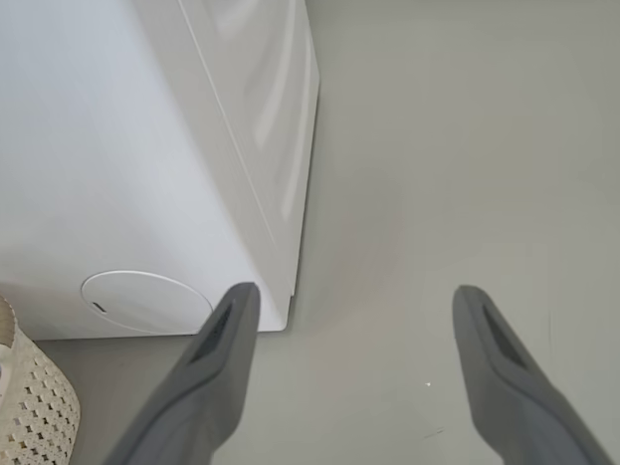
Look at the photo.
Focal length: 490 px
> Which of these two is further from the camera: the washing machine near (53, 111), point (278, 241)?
point (278, 241)
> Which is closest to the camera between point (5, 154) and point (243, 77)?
Point (5, 154) is nearer.
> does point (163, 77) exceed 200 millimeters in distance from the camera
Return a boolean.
True
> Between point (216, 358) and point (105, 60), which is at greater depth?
Point (105, 60) is deeper.
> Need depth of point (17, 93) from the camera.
Its depth is about 247 millimeters.
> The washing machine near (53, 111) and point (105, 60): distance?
My estimate is 48 millimeters.
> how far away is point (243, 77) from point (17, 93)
Roughly 143 millimeters.
